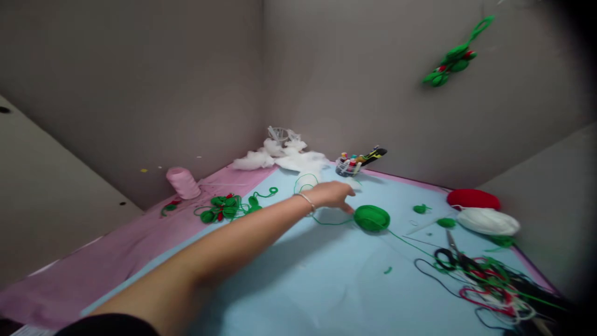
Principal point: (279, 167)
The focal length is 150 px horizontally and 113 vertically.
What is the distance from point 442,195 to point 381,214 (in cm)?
33.3

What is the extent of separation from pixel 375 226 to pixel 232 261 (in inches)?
11.46

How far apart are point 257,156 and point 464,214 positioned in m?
0.588

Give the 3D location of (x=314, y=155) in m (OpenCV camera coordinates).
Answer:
(0.134, -0.063, 0.558)

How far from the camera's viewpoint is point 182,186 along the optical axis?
360mm

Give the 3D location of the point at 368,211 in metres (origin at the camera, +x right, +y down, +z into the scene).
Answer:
(0.194, 0.125, 0.321)

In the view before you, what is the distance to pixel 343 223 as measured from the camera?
35.7 cm

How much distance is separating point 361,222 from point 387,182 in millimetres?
269

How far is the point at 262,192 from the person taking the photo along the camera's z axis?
42.4 cm

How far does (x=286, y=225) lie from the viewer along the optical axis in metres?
0.217

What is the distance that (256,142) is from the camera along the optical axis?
0.709 m

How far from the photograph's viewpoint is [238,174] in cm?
51.1

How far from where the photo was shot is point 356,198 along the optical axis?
0.430 meters

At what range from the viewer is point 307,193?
258 mm

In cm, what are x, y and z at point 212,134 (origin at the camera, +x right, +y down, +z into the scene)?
(-34.2, -22.6, 74.5)

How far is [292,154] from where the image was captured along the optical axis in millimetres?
539

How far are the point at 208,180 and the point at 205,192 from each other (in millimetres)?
66

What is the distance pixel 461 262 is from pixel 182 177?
2.033ft
